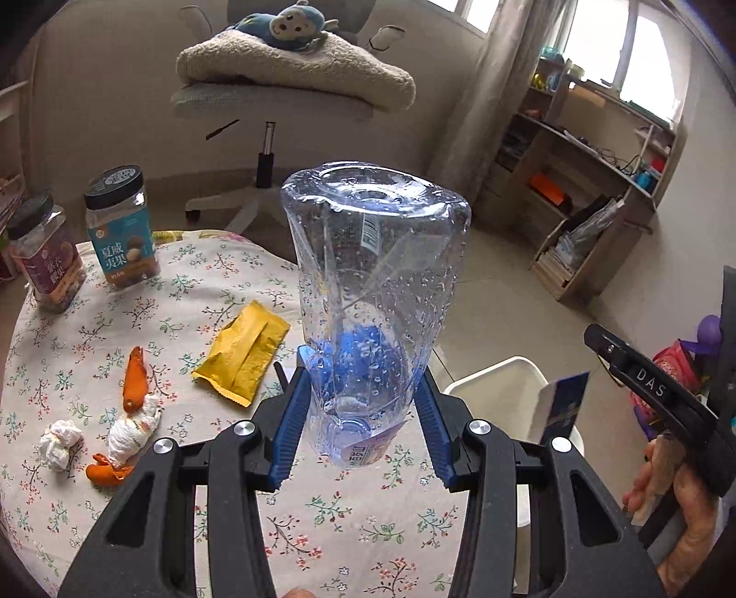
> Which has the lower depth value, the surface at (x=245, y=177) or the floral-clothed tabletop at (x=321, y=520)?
The floral-clothed tabletop at (x=321, y=520).
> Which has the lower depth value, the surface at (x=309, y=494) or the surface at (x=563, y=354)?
The surface at (x=309, y=494).
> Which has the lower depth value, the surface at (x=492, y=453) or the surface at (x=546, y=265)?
The surface at (x=492, y=453).
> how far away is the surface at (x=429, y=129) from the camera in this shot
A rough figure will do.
129 cm.
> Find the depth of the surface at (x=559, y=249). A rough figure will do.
113 cm.
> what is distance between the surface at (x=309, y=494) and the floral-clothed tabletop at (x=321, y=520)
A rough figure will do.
3 cm.
